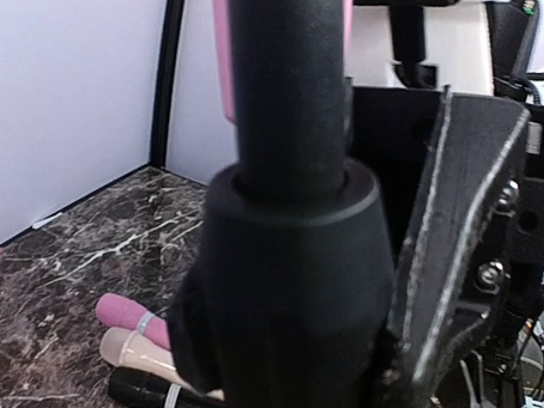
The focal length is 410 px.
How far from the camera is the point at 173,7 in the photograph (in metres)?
0.776

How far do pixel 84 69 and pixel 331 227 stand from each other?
726 mm

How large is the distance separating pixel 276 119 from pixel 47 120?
2.254 ft

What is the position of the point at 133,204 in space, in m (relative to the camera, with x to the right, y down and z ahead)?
(-0.256, 0.000, 0.732)

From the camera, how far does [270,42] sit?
0.115 ft

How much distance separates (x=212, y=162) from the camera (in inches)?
35.74

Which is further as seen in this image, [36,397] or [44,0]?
[44,0]

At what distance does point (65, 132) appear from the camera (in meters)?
0.648

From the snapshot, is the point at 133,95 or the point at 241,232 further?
the point at 133,95

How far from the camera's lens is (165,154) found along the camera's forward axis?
0.943 m

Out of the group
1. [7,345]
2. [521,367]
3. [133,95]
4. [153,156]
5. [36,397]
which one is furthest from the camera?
[153,156]

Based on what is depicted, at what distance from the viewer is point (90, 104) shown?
685 millimetres

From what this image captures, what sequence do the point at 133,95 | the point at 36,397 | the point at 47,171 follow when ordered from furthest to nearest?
the point at 133,95 > the point at 47,171 > the point at 36,397

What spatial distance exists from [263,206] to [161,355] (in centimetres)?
42.1

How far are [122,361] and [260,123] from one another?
1.386 feet

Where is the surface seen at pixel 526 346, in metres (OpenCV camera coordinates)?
(0.400, 0.226, 0.536)

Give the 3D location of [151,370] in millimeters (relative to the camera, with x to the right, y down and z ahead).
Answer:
(-127, 172, 393)

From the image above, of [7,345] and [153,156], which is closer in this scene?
[7,345]

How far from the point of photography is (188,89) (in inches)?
34.04

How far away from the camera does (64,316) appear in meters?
0.466

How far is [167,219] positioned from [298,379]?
691 mm

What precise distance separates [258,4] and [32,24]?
0.635 metres

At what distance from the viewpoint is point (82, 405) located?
1.202ft
